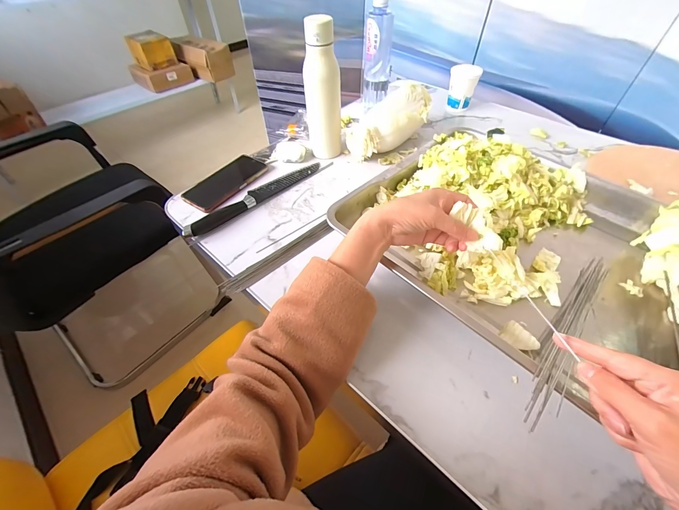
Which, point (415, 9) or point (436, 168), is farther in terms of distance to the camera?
point (415, 9)

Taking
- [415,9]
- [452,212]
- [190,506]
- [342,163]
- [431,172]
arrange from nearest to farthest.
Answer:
[190,506] → [452,212] → [431,172] → [342,163] → [415,9]

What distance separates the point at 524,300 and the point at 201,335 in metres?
1.205

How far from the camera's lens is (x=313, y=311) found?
12.60 inches

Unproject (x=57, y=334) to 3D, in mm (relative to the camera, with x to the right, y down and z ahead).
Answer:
(-1045, 297, 1112)

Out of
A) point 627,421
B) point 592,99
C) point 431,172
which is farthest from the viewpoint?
point 592,99

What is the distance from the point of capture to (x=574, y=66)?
2.730ft

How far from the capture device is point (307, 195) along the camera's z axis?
22.53 inches

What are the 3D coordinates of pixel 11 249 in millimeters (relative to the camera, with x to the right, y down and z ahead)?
(-711, -12, 650)

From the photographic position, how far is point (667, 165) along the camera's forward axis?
57.3 centimetres

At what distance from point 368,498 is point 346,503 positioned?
3.2cm

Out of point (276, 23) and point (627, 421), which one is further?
point (276, 23)

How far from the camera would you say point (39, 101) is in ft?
5.555

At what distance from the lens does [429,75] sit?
1.041m

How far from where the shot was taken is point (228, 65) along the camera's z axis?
212.4 centimetres

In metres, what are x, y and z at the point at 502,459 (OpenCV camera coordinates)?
(0.160, 0.201, 0.294)

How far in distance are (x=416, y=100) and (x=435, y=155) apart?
181 millimetres

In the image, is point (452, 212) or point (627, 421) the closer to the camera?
point (627, 421)

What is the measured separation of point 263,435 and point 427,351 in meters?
0.223

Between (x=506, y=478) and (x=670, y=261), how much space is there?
34.8 centimetres

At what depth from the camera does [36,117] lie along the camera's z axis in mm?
1561

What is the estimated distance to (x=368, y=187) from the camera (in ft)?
1.645

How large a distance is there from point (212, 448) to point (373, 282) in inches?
13.38
